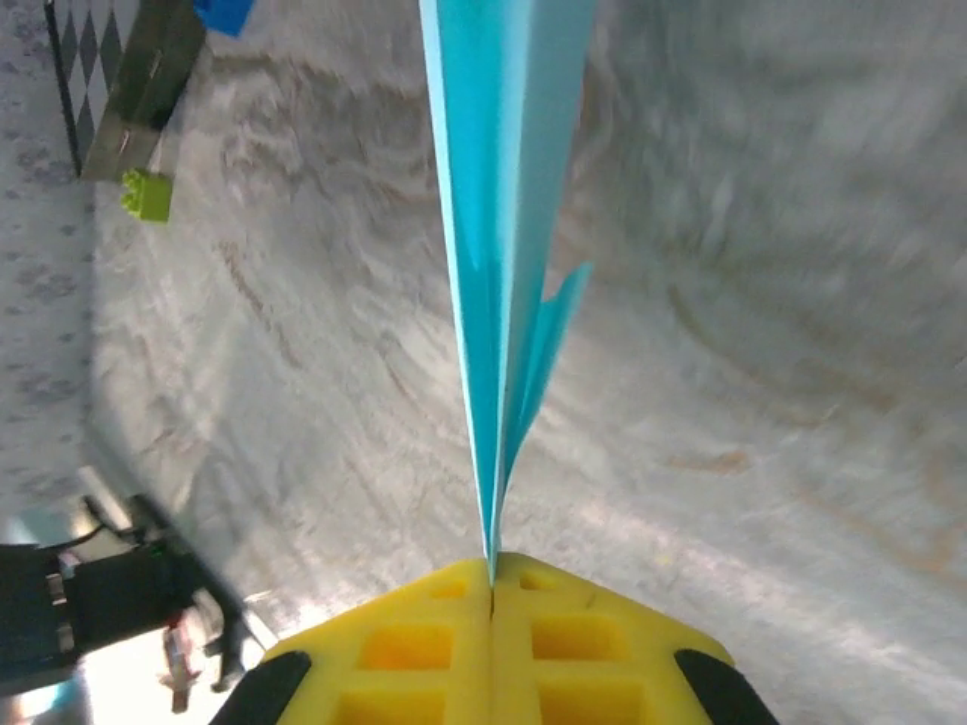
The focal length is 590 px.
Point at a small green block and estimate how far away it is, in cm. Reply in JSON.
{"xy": [145, 194], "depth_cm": 42.6}
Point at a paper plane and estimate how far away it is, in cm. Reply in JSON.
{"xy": [506, 227], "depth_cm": 8.7}
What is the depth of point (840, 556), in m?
0.14
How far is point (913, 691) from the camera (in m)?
0.13
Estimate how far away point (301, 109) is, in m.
0.30
